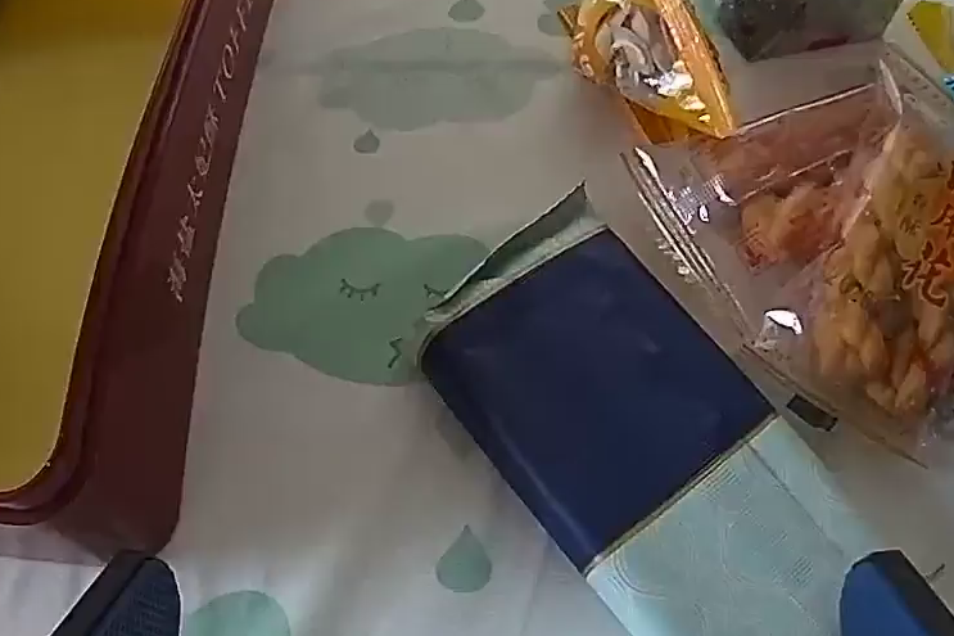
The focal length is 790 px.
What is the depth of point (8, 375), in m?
0.184
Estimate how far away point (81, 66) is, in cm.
23.6
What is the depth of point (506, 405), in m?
0.164
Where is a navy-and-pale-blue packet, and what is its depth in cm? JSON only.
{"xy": [640, 445], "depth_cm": 16.0}
